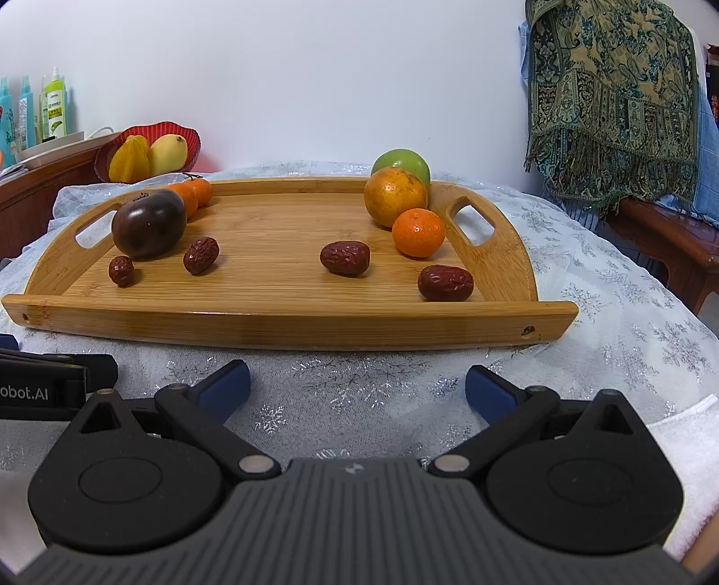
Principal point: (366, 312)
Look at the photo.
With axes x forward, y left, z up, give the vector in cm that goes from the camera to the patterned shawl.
[48.1, -55.3, 39.5]
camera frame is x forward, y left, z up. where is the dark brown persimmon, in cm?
[20.4, 14.8, 4.5]
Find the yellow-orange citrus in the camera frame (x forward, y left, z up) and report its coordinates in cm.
[24.6, -3.0, 6.8]
